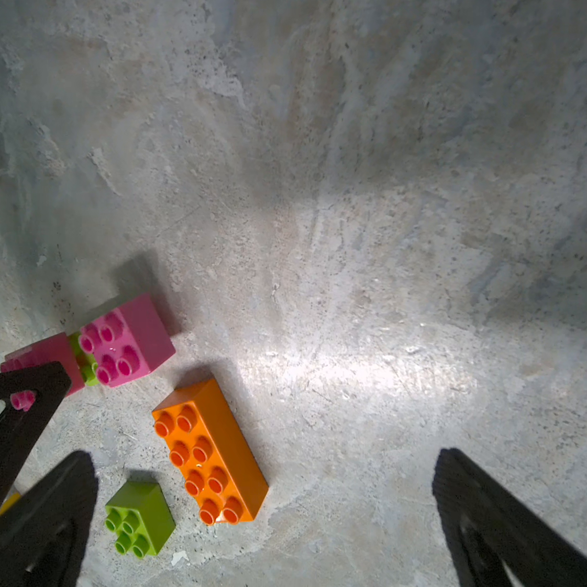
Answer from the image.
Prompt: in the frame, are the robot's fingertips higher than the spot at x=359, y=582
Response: Yes.

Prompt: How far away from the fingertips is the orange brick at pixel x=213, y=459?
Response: 9.0 centimetres.

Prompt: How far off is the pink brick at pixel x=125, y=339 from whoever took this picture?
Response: 16.3 centimetres.

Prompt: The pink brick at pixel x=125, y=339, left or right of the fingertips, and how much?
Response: 6.2 centimetres left.

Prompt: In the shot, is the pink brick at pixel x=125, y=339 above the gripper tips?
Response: Yes.

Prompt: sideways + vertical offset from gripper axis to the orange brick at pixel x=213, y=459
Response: 2.3 centimetres left / 6.8 centimetres down.

